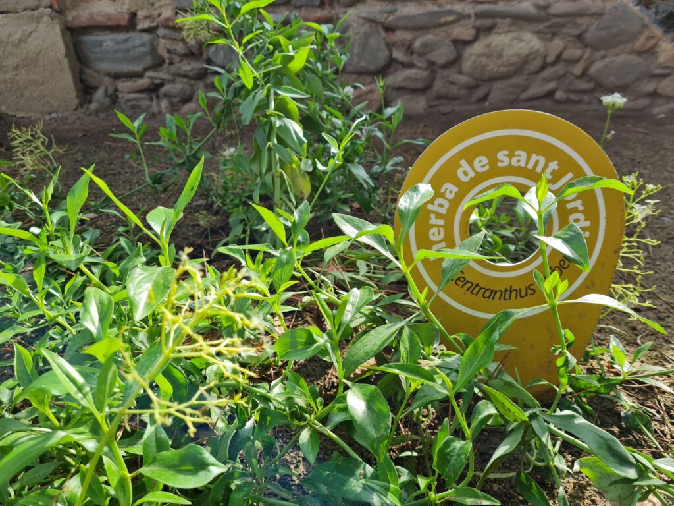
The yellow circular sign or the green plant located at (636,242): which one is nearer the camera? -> The yellow circular sign
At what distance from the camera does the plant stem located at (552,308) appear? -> 605 millimetres
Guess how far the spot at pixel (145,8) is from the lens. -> 1303 millimetres
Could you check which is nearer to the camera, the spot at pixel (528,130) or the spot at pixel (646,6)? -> The spot at pixel (528,130)
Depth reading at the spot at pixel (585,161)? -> 694 millimetres
